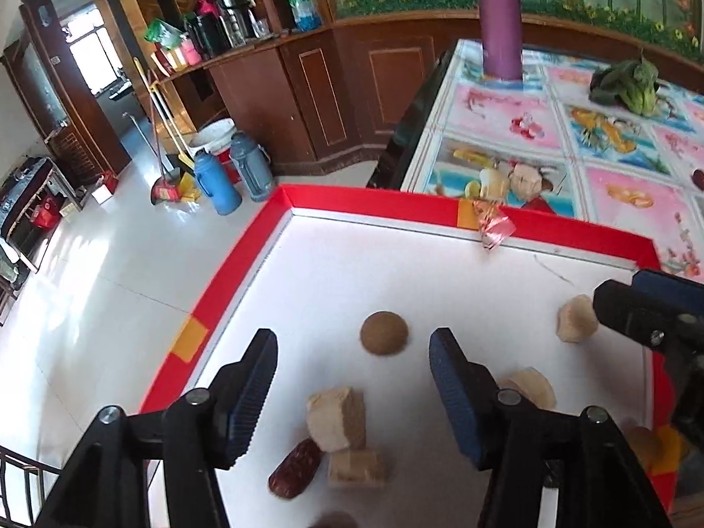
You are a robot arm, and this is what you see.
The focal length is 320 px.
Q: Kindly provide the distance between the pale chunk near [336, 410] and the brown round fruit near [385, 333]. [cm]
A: 5.1
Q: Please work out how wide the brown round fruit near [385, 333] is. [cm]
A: 2.5
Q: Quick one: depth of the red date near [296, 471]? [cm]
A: 11.2
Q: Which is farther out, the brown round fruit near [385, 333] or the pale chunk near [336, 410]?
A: brown round fruit
